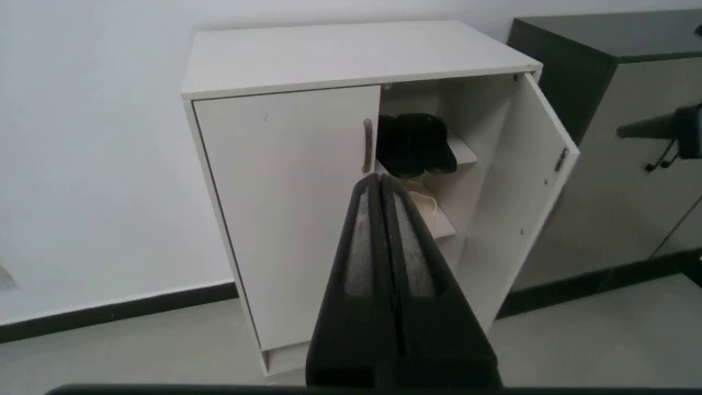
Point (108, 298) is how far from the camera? I'd estimate 0.851 m.
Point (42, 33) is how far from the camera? I'd estimate 0.506 m.
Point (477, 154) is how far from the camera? I'd estimate 0.617 m.
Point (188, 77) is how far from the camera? I'd estimate 0.388 m.
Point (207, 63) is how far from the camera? I'd estimate 0.422 m.
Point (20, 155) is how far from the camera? I'd estimate 0.600 m.
